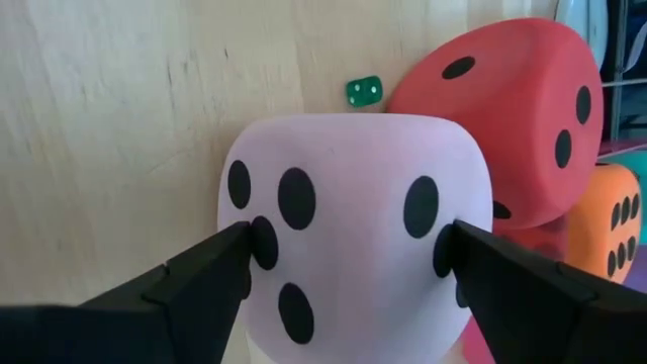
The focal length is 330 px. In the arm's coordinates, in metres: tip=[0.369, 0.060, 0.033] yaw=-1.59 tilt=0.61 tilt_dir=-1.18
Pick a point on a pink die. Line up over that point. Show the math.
Pink die: at (349, 185)
Where the gripper would land: (353, 236)
Offset right in the image ≈ -0.015 m
Offset up in the image ≈ 0.021 m
Image right, in the arm's axes = (cos(yaw), sin(yaw)) = (cos(-1.59), sin(-1.59)) = (-0.019, -1.000)
Image up, in the arm's axes = (-sin(yaw), cos(yaw)) = (1.000, -0.019)
Move = offset right · image right + offset up · image up = -0.015 · (-0.019, -1.000) + 0.021 · (1.000, -0.019) = (0.021, 0.015) m
New position = tip + move = (0.369, 0.060) + (0.021, 0.015) = (0.390, 0.075) m
Distance to move = √(0.021² + 0.015²) = 0.026 m
Already lined up (within 0.02 m)? 0.026 ≥ 0.02, so no
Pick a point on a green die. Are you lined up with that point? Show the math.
Green die: at (365, 91)
Where the gripper would land: (353, 236)
Offset right in the image ≈ 0.045 m
Offset up in the image ≈ 0.056 m
Image right, in the arm's axes = (cos(yaw), sin(yaw)) = (cos(-1.59), sin(-1.59)) = (-0.019, -1.000)
Image up, in the arm's axes = (-sin(yaw), cos(yaw)) = (1.000, -0.019)
Move = offset right · image right + offset up · image up = 0.045 · (-0.019, -1.000) + 0.056 · (1.000, -0.019) = (0.055, -0.046) m
New position = tip + move = (0.369, 0.060) + (0.055, -0.046) = (0.424, 0.014) m
Distance to move = √(0.055² + (-0.046)²) = 0.072 m
Lined up (within 0.02 m)? 0.072 ≥ 0.02, so no
